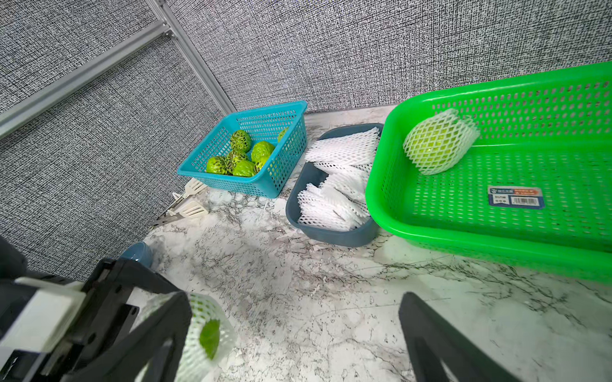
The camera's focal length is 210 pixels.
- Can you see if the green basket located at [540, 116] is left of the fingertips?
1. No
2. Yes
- 1. No
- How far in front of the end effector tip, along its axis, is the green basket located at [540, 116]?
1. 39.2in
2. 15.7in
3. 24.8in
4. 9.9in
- 4. 9.9in
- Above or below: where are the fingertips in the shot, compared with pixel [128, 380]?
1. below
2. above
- 2. above
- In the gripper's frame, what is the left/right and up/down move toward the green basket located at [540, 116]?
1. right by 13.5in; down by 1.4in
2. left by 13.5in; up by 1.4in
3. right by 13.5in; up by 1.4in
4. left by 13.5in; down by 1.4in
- 3. right by 13.5in; up by 1.4in
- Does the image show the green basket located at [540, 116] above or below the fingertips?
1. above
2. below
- 1. above
